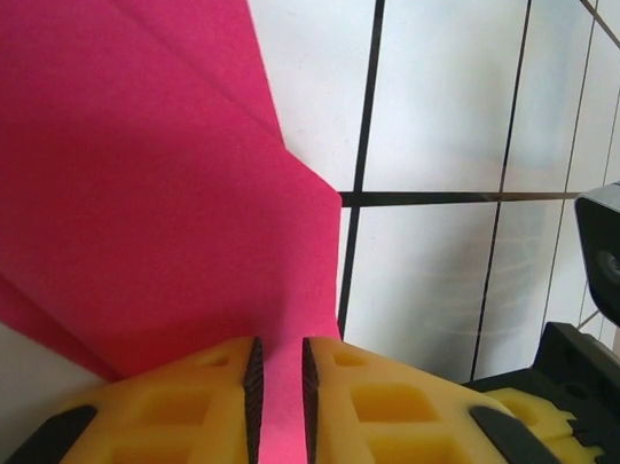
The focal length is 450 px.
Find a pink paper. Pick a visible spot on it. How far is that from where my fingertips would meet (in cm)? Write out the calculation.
Where the fingertips would meet: pixel (282, 356), depth ≈ 9.4 cm
Pink paper: pixel (89, 165), depth ≈ 6.3 cm
Forward = object depth − fingertip depth = 6.3 − 9.4 = -3.1 cm
Right of the fingertips ≈ -2.7 cm
Down from the fingertips ≈ -3.8 cm
Distance = √(forward² + right² + down²) = √((-3.1)² + (-2.7)² + (-3.8)²) = 5.6 cm
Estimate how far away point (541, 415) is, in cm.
13.0
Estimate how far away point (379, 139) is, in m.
0.119
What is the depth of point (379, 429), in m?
0.060
